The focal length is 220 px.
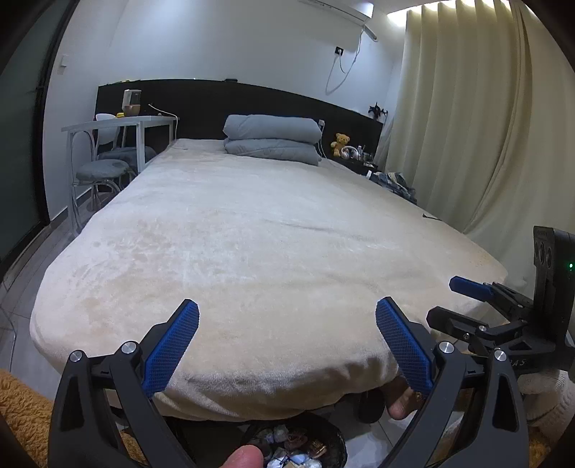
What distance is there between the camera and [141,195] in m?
0.508

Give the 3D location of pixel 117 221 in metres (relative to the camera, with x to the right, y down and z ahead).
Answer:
(-0.371, -0.042, 0.375)

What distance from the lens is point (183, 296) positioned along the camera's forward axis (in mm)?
272

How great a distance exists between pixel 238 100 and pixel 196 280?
1920 mm

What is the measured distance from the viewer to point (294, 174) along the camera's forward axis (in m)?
1.049

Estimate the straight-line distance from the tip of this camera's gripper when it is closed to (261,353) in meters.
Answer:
0.149

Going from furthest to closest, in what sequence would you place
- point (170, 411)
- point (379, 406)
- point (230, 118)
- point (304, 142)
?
point (304, 142)
point (230, 118)
point (379, 406)
point (170, 411)

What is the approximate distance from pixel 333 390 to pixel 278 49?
239.8 cm

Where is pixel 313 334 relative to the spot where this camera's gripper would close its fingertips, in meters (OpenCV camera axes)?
(0.034, 0.091, 0.149)

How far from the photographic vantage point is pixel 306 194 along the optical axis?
77.8 centimetres

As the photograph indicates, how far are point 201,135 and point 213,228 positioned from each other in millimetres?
1699

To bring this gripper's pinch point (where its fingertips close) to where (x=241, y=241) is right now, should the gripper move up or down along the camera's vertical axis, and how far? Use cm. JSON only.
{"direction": "up", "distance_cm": 3.3}

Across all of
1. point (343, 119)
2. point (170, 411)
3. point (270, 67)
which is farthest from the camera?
point (343, 119)

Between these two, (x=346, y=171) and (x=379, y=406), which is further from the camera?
(x=346, y=171)

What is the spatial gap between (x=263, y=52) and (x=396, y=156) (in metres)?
1.648

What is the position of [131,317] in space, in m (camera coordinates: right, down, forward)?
(-0.194, 0.095, 0.211)

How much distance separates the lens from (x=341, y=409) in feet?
1.817

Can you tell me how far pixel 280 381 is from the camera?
229mm

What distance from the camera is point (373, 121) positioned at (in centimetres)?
215.6

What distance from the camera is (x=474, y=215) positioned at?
1080mm

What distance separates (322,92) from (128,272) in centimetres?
232.0

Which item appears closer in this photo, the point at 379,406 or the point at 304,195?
the point at 379,406

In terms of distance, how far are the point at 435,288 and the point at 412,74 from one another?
7.359 feet

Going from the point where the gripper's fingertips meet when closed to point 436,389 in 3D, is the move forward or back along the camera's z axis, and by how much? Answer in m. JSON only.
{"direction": "back", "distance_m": 0.082}

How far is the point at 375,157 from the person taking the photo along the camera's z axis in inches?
90.47

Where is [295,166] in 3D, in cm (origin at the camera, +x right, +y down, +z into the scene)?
(4.1, -44.4, 128.5)

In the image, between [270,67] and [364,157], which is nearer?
[270,67]
